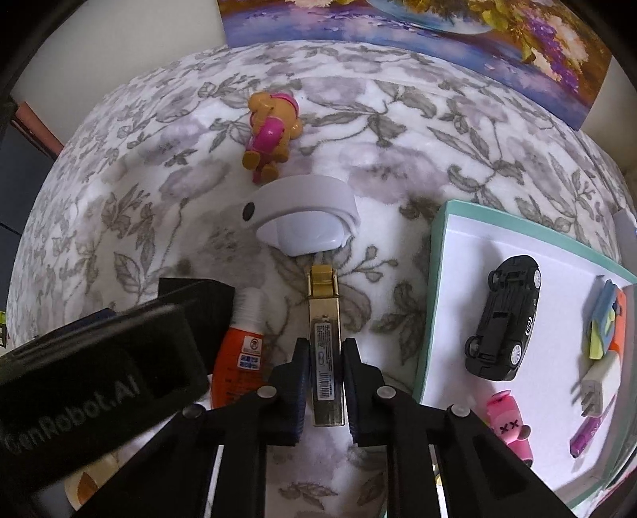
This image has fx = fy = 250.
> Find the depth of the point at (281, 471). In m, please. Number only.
0.116
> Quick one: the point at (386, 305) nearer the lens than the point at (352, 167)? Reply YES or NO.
YES.
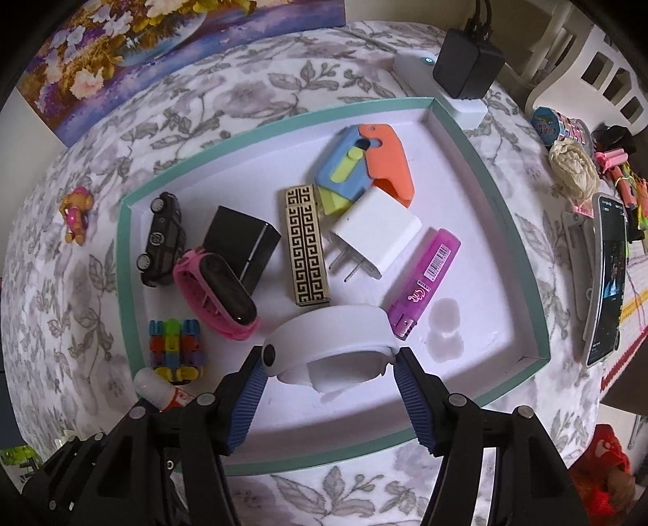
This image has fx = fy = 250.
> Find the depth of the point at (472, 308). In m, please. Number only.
0.158
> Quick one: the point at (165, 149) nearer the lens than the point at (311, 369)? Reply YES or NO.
NO.
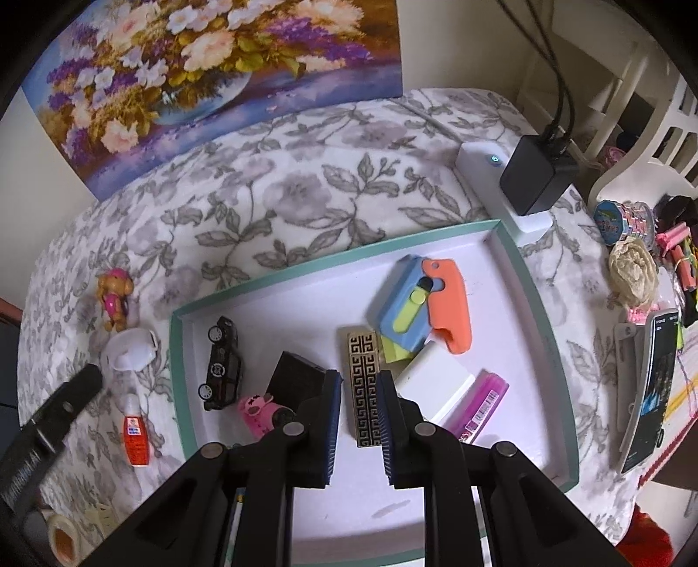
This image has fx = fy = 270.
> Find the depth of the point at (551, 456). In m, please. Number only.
0.154
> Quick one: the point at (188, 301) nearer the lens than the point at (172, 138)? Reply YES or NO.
YES.
